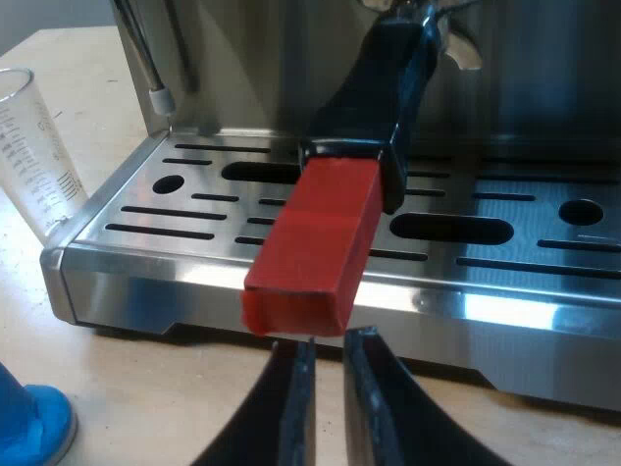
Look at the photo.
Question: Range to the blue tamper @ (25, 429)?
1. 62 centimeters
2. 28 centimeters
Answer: 2

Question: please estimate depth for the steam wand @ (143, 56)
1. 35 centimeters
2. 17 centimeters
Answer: 1

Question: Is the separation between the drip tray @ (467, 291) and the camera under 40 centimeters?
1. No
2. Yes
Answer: 2

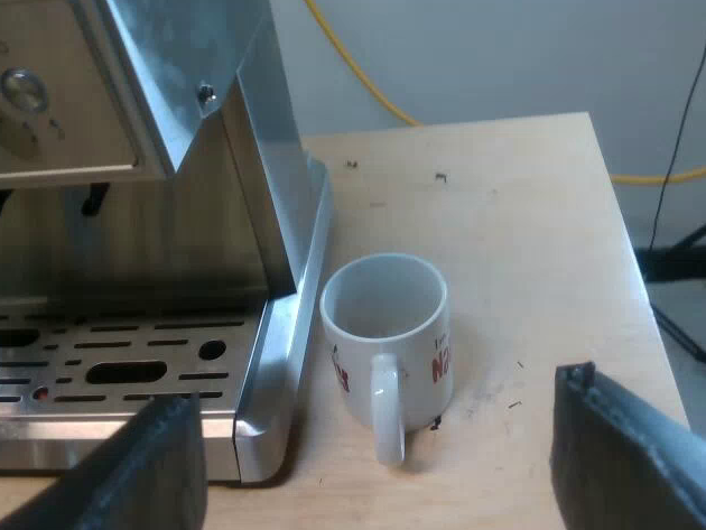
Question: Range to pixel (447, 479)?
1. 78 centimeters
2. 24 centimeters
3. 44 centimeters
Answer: 3

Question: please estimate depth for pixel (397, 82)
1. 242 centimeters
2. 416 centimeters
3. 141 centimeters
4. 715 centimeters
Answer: 3

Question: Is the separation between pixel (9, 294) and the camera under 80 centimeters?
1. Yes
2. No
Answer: 1

